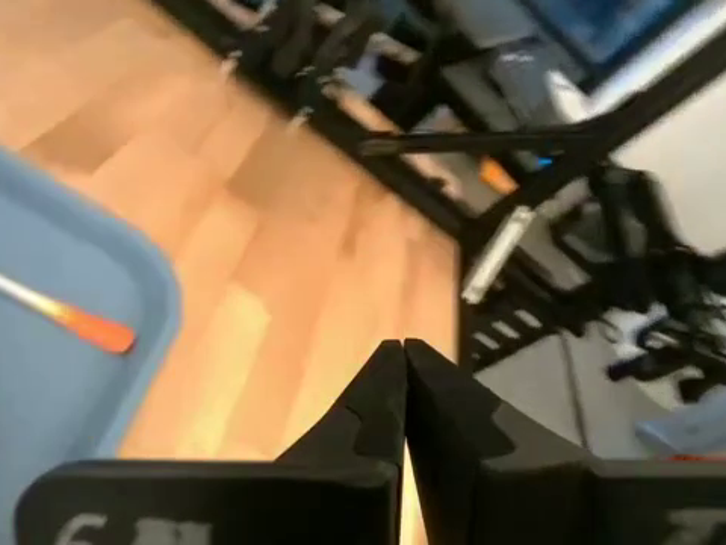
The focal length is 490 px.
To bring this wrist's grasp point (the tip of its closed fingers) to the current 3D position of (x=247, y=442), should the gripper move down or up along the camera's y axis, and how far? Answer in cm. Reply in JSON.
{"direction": "down", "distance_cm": 10.4}

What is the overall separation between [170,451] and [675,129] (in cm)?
335.5

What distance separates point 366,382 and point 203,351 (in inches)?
12.49

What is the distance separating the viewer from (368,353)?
0.490 metres

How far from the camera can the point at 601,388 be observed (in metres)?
2.678

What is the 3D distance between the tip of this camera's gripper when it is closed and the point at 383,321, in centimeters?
42.5

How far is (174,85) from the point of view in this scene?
1.697ft

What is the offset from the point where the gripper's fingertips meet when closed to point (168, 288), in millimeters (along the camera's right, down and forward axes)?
(-151, -8, 249)

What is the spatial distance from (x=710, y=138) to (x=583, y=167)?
286.9 centimetres

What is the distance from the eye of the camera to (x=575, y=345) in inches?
108.98

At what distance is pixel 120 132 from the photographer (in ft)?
1.422

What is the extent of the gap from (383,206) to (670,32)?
3.355 meters

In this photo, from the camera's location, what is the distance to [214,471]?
0.035 metres

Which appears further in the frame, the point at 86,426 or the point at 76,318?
the point at 76,318

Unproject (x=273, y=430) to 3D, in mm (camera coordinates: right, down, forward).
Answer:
(-70, 122, 374)

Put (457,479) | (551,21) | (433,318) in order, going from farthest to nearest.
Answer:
(551,21), (433,318), (457,479)

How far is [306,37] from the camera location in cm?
58.8

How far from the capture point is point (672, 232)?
0.739m

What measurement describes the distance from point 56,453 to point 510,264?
65.7 cm

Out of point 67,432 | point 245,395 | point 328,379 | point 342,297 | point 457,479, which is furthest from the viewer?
point 342,297

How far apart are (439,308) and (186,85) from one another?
39.2 cm

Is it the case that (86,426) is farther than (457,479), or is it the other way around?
(86,426)

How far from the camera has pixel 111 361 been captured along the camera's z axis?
1.052ft

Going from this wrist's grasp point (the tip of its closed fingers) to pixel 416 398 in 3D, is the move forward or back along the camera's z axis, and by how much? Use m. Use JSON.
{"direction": "back", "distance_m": 0.027}

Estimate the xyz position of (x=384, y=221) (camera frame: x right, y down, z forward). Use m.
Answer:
(0.028, -0.066, 0.644)

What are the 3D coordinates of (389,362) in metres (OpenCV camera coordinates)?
(0.005, 0.017, 0.092)

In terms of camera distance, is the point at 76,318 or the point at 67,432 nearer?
the point at 67,432
